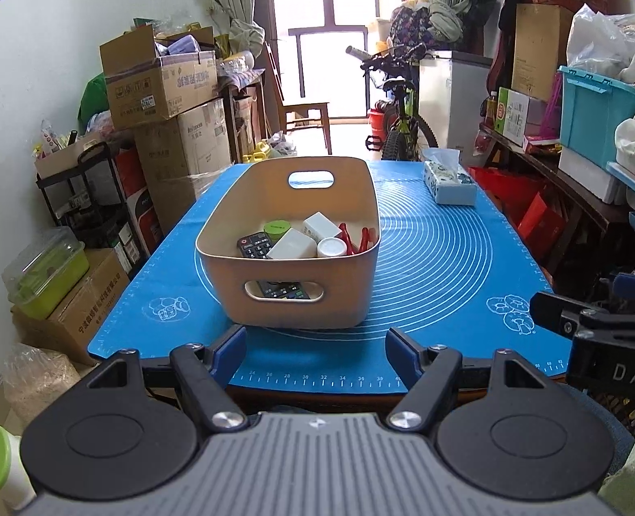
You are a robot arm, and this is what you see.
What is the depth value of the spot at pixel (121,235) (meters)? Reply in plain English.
The estimated depth of the spot at pixel (121,235) from the camera is 1.097 m.
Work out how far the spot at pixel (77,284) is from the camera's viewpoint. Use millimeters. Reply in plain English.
Seen from the camera, the spot at pixel (77,284) lies at a depth of 808 mm.
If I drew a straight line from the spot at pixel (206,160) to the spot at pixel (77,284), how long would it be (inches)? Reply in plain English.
The segment joining the spot at pixel (206,160) and the spot at pixel (77,284) has a length of 29.0 in.
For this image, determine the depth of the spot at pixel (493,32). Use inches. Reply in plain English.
The range from the camera to the spot at pixel (493,32) is 56.6 in.
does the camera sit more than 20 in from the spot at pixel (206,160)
yes
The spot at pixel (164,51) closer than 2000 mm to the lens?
yes
